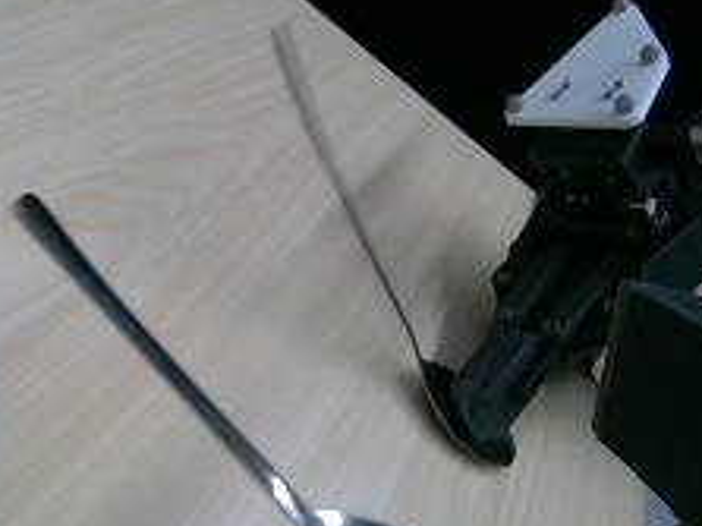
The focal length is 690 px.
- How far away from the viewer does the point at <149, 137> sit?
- 27.9 centimetres
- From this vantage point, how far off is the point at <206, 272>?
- 24.5 centimetres
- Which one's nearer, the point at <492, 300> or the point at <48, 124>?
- The point at <48, 124>
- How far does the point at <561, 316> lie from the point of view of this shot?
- 27.7 centimetres
